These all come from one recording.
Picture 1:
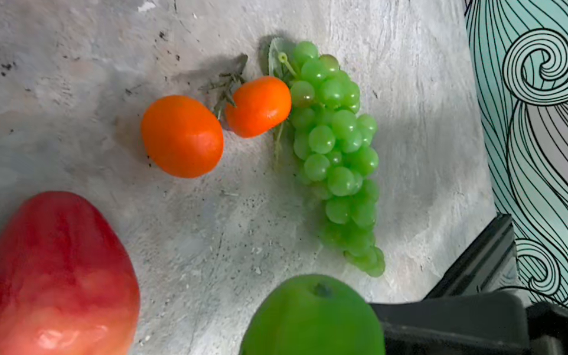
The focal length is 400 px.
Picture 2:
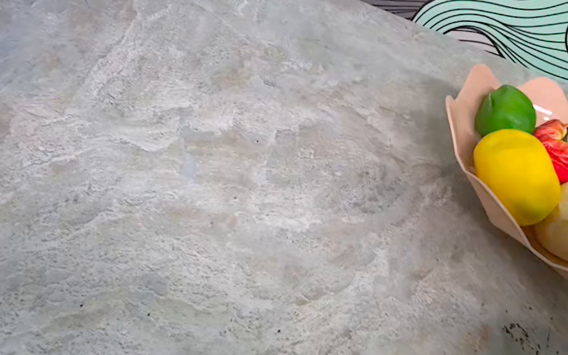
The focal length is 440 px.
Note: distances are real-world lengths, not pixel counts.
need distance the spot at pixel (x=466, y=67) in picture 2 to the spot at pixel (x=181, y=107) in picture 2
Best guess: 14.3 inches.
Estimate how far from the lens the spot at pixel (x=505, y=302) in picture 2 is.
That's 12.5 inches.
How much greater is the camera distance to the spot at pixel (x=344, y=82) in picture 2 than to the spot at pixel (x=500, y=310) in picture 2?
The spot at pixel (x=344, y=82) in picture 2 sits 5.5 inches further back.
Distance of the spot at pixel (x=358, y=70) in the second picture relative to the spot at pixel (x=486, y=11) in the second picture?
Estimated: 10.5 inches.
